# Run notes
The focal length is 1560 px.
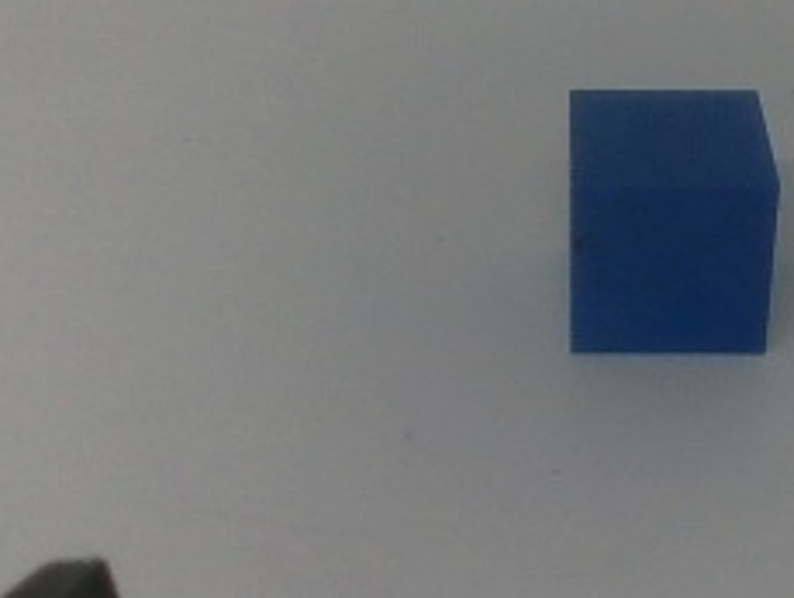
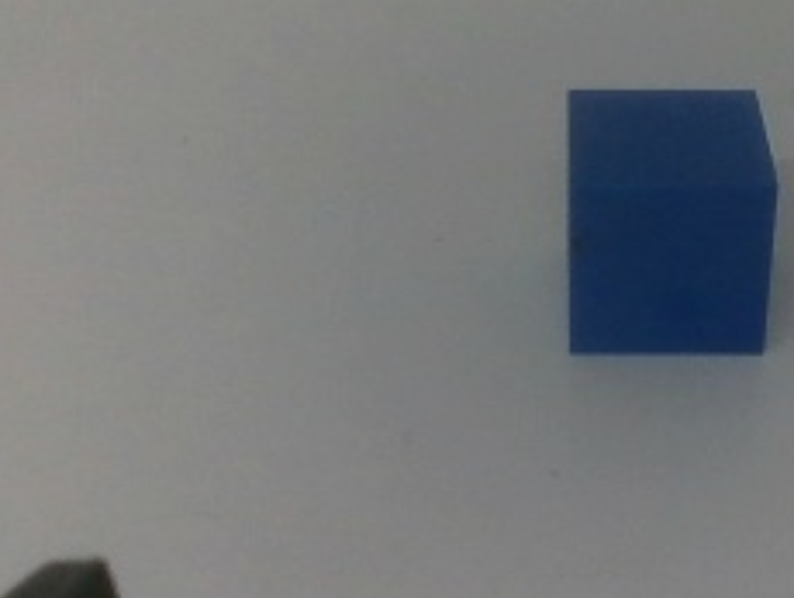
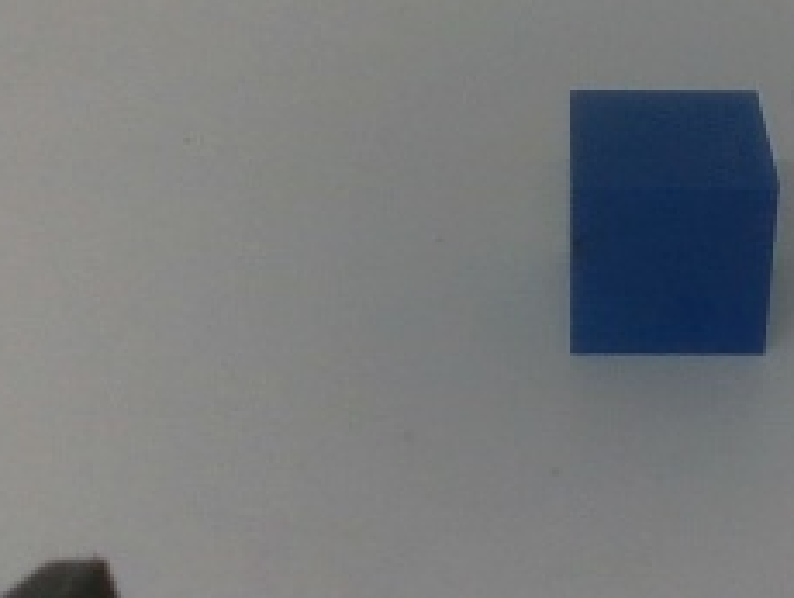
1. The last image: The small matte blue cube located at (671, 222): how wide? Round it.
0.05 metres
